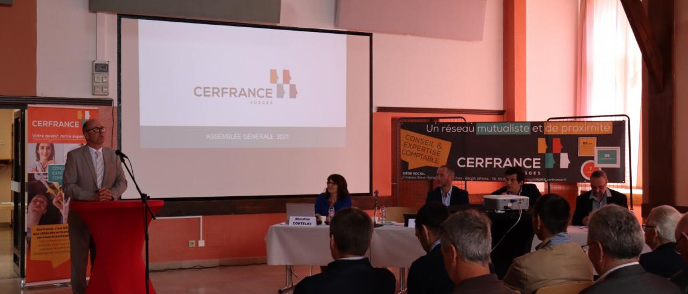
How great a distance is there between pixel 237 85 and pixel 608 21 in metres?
5.66

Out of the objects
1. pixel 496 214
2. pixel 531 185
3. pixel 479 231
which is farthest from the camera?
pixel 531 185

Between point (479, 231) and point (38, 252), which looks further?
point (38, 252)

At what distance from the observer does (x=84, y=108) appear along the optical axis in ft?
22.8

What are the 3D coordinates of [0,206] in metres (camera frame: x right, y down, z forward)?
(-6.48, 1.11, 12.12)

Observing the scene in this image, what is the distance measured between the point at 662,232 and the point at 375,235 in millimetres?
2760

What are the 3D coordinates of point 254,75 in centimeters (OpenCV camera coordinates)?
(-106, -86, 768)

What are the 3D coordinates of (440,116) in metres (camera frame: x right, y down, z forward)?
(1.33, -0.42, 8.86)

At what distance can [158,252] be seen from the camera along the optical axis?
7410 mm

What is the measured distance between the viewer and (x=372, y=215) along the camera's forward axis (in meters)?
7.91

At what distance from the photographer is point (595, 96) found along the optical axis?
9606mm

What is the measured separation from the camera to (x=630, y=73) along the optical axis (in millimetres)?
9214

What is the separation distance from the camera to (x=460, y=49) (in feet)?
29.4

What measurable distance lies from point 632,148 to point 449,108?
271cm

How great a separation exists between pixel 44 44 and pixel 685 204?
759 cm

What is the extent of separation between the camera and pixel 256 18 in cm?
766

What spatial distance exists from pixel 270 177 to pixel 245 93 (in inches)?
41.9

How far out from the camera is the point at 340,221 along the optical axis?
2625 millimetres

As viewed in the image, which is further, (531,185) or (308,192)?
(308,192)

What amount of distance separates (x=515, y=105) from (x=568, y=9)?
2.10m

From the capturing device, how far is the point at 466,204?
4.69 metres

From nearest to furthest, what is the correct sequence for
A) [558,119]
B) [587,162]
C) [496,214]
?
[496,214] < [587,162] < [558,119]

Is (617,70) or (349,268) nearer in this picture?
(349,268)
